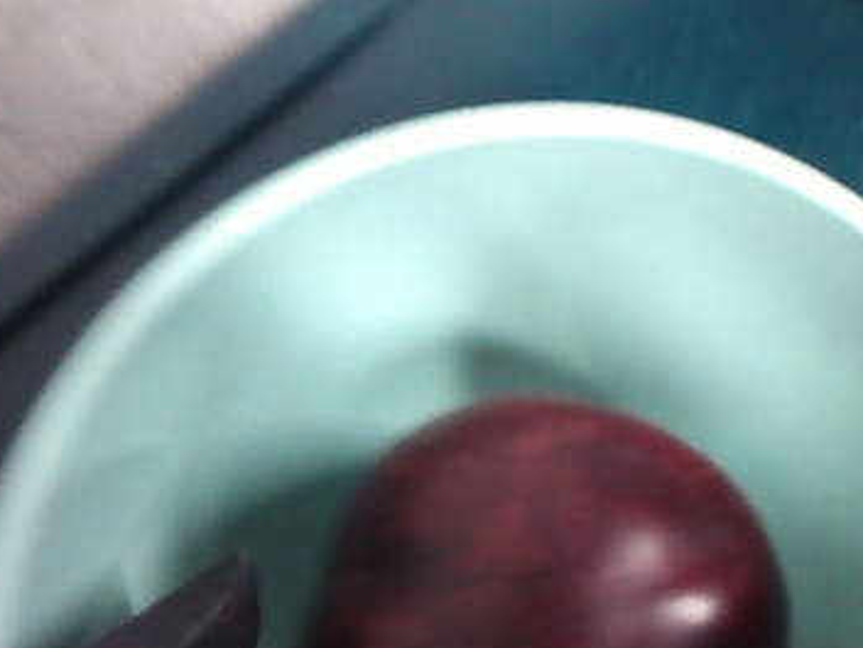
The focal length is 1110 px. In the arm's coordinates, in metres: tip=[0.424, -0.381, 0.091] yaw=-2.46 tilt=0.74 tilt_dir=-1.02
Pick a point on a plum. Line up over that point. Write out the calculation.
Plum: at (540, 646)
Going straight down, the gripper lands at: (578, 581)
Gap right in the picture ≈ -0.005 m
Gap up in the picture ≈ -0.008 m
Picture right, in the arm's axes = (cos(yaw), sin(yaw)) = (cos(-2.46), sin(-2.46)) = (-0.777, -0.630)
Picture up, in the arm's axes = (-sin(yaw), cos(yaw)) = (0.630, -0.777)
Move = gap right × picture right + gap up × picture up = -0.005 × (-0.777, -0.630) + (-0.008) × (0.630, -0.777) = (-0.001, 0.009) m
Goal = tip + move = (0.424, -0.381) + (-0.001, 0.009) = (0.423, -0.372) m
Length of the move = √((-0.001)² + 0.009²) = 0.009 m
Lined up already (within 0.02 m)? 0.009 < 0.02, so yes
